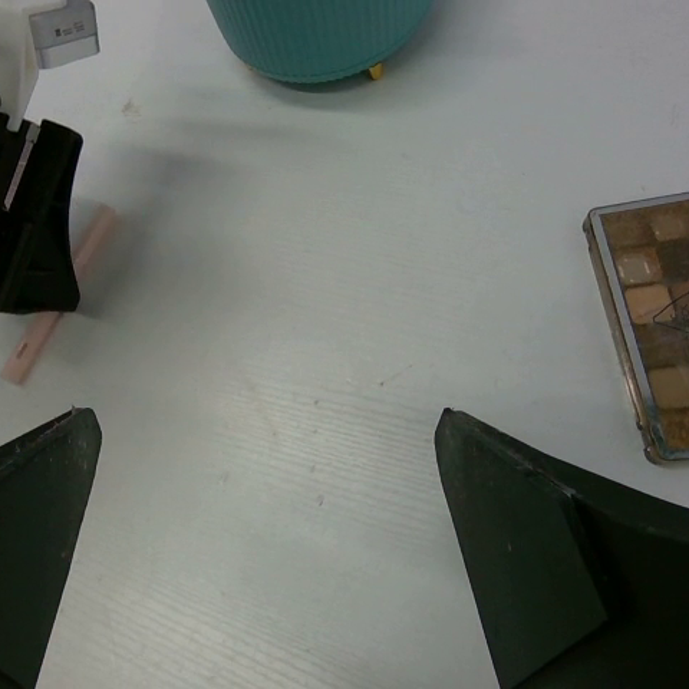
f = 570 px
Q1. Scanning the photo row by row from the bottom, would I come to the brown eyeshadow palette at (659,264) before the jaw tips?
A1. No.

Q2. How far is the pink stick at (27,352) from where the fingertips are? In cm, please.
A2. The pink stick at (27,352) is 26.0 centimeters away.

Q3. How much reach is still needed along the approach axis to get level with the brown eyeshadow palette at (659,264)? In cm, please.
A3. The brown eyeshadow palette at (659,264): 12.7 centimeters.

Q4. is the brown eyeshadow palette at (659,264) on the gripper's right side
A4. yes

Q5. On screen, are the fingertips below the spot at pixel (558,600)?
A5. No.

